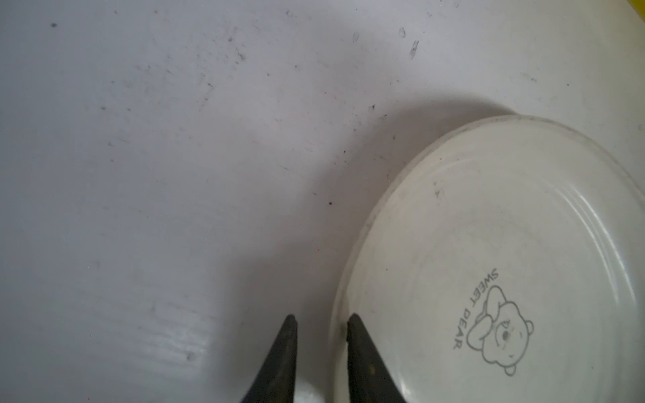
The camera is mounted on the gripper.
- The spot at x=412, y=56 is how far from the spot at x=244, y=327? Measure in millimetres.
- about 154 millimetres
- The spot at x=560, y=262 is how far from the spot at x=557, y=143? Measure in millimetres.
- about 69 millimetres
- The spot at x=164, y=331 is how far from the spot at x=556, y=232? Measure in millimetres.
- about 211 millimetres
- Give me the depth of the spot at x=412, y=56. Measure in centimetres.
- about 12.7 centimetres
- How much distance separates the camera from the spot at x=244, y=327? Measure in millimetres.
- about 96 millimetres
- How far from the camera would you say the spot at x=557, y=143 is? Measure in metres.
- about 0.144 metres
